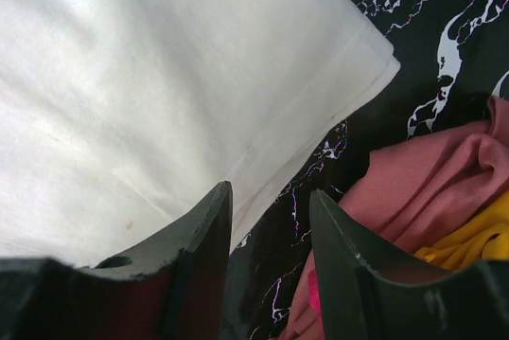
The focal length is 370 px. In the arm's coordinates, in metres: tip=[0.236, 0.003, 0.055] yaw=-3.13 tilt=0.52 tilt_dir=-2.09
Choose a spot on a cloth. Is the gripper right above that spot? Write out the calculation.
Cloth: pixel (157, 59)
Going straight down, the gripper lands at: (248, 158)
Gap right in the image ≈ -0.036 m
Gap up in the image ≈ 0.049 m
Image right, in the arm's axes = (cos(yaw), sin(yaw)) = (cos(-3.13), sin(-3.13)) = (-1.000, -0.012)
Image up, in the arm's axes = (-sin(yaw), cos(yaw)) = (0.012, -1.000)
Move = gap right · image right + gap up · image up = -0.036 · (-1.000, -0.012) + 0.049 · (0.012, -1.000) = (0.037, -0.049) m
Goal = tip + move = (0.236, 0.003) + (0.037, -0.049) = (0.273, -0.046) m
Distance to move = √(0.037² + (-0.049)²) = 0.061 m
Lined up (within 0.02 m)? 0.061 ≥ 0.02, so no
